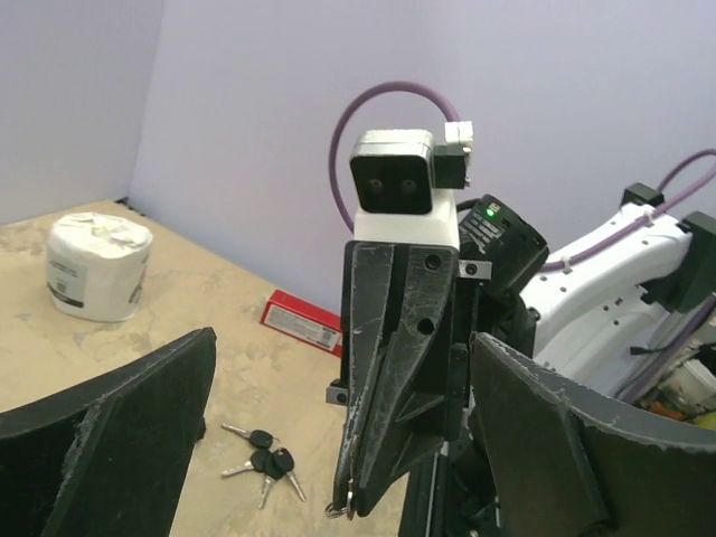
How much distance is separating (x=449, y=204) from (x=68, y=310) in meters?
0.544

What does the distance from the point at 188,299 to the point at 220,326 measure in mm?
76

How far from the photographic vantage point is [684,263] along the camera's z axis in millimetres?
407

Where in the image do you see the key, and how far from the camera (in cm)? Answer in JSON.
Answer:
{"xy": [264, 454], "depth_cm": 50.2}

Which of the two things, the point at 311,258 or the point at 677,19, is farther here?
the point at 311,258

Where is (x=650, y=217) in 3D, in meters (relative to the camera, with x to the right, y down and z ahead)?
(0.263, -0.050, 0.397)

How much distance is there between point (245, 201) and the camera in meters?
0.846

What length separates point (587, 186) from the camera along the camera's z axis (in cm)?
69.6

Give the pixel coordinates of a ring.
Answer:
(347, 510)

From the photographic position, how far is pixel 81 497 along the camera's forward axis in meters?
0.077

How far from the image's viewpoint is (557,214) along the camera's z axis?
28.35 inches

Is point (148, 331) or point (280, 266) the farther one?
point (280, 266)

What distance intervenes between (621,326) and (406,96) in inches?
18.65

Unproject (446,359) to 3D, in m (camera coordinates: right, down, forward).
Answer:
(0.041, 0.044, 0.218)

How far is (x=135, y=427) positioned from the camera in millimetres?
96

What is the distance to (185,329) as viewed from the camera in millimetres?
630

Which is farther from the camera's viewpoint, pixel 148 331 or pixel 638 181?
pixel 638 181

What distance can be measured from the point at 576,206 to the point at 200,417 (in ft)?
2.345

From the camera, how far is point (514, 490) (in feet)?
0.348
